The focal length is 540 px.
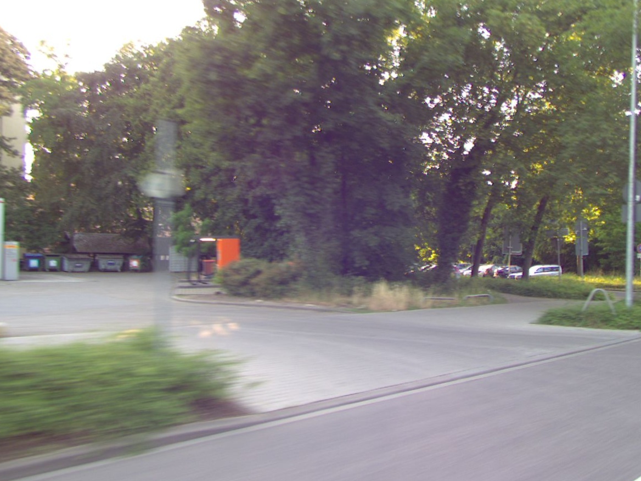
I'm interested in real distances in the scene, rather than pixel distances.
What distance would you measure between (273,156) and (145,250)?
3451cm

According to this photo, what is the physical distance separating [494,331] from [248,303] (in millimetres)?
7789

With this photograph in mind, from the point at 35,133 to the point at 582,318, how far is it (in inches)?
1569

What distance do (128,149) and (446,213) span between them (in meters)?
33.3

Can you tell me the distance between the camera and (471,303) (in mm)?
17917

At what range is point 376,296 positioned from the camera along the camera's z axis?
1703cm

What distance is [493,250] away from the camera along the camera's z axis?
72289 mm

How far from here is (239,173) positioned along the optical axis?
97.4ft

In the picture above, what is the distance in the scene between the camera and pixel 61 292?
21.2 meters

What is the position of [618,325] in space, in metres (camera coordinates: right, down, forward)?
(7.00, 1.93, 12.79)

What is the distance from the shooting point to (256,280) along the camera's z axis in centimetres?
1819

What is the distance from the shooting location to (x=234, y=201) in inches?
1226

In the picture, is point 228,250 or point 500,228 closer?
point 228,250

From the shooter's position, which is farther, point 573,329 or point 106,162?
point 106,162

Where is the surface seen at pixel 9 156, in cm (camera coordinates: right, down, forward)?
(-2969, -766, 5211)

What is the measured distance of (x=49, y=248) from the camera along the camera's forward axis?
145 feet

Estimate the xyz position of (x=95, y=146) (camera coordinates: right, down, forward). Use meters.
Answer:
(-17.57, -7.04, 42.72)

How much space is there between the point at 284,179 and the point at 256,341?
942cm

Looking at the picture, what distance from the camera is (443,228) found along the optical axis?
23.2m

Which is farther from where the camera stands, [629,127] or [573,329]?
[629,127]

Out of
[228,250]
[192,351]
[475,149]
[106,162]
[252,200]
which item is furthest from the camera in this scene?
[106,162]

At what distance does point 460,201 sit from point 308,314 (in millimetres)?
11866

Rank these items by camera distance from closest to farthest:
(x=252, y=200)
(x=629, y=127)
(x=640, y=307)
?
(x=640, y=307) < (x=629, y=127) < (x=252, y=200)
